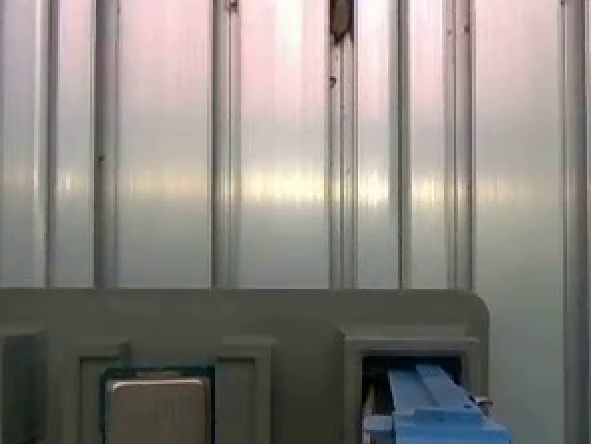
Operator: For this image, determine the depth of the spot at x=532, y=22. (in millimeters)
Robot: 271mm
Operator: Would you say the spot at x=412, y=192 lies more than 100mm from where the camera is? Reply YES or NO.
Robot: YES
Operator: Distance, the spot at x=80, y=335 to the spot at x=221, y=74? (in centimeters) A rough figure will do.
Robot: 10cm
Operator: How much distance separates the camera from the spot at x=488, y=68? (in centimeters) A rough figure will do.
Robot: 27cm
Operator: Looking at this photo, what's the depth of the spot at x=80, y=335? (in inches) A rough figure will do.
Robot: 10in
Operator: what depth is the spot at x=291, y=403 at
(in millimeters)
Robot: 255mm
